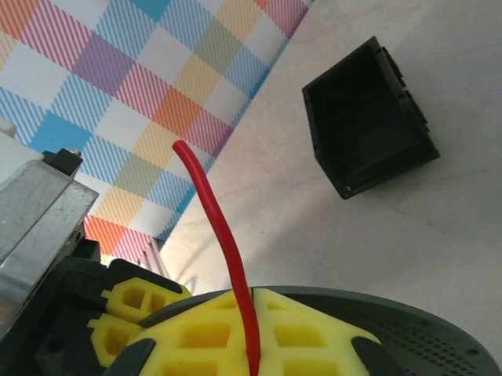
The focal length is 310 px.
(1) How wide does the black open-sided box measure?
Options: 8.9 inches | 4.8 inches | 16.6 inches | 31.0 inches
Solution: 4.8 inches
